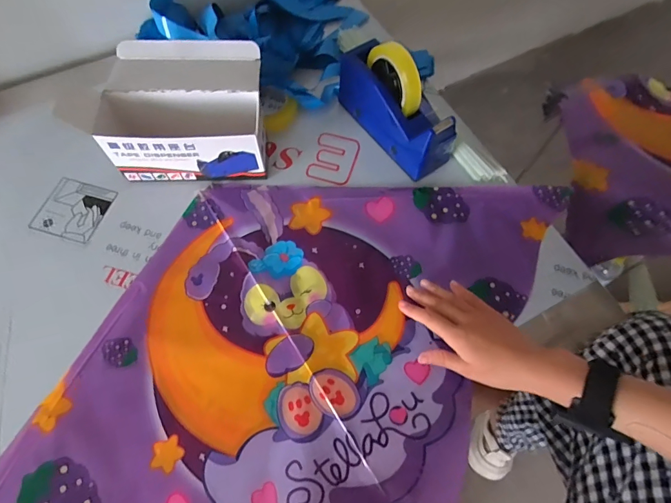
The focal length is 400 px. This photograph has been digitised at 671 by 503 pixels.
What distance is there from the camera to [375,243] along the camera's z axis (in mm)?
563

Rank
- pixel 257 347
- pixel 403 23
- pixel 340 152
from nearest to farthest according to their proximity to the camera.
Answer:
1. pixel 257 347
2. pixel 340 152
3. pixel 403 23

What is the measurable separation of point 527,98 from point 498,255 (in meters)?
1.09

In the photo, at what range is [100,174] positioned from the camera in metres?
0.60

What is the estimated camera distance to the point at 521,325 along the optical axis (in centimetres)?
51.7

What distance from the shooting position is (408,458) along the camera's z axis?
442mm

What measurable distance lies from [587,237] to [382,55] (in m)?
0.51

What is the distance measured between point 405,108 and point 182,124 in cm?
31.4

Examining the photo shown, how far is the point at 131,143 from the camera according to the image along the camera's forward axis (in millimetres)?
517

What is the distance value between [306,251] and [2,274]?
0.40 metres

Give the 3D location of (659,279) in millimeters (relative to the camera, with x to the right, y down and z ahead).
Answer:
(871, 75, 1062)

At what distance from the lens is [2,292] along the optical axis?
1.678ft

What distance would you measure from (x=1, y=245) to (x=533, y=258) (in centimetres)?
73.6

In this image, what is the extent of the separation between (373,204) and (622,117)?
555 millimetres

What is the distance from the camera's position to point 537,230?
576mm

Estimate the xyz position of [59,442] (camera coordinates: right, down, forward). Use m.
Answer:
(-0.309, 0.214, 0.444)

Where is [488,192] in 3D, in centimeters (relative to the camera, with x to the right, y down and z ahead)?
(23.0, -8.9, 59.5)

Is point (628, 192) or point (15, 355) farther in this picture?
point (628, 192)

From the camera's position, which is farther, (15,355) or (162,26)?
(162,26)

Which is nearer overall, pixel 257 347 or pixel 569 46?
pixel 257 347

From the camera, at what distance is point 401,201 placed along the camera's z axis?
0.59 m

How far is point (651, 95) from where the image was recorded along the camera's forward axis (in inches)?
30.27

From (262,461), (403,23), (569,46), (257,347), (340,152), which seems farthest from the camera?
(403,23)
